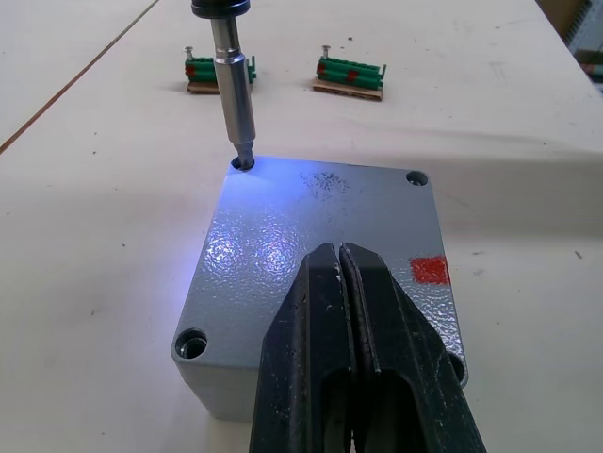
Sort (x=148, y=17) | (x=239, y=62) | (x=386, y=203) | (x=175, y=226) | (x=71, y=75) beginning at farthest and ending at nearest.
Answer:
(x=148, y=17)
(x=71, y=75)
(x=175, y=226)
(x=386, y=203)
(x=239, y=62)

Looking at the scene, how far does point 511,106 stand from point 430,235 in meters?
0.21

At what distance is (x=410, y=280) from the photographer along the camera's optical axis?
0.348 feet

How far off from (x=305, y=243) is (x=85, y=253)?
11.1 centimetres

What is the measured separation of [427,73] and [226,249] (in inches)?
9.88

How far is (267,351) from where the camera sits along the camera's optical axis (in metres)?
0.06

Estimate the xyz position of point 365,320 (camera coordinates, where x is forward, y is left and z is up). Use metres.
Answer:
(0.066, -0.011, -0.017)

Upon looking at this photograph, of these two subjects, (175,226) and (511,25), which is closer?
(175,226)

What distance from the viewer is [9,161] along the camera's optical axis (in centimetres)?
19.7

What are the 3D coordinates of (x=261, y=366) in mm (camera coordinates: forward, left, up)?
(61, 7, -23)

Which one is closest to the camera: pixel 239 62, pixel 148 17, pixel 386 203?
pixel 239 62

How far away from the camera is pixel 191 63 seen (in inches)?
9.57

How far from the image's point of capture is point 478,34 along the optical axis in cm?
34.6

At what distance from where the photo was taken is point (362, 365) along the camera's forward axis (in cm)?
6.2

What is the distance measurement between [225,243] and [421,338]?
6.5 centimetres

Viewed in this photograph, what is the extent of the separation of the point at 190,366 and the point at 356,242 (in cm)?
5.8

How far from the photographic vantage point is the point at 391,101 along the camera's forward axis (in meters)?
0.26

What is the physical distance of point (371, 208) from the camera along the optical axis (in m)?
0.12

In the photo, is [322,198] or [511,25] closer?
[322,198]

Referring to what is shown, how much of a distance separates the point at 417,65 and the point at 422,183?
20.3cm

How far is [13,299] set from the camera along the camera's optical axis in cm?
14.8

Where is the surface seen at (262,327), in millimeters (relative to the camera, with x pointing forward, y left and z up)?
(94, 10, -26)
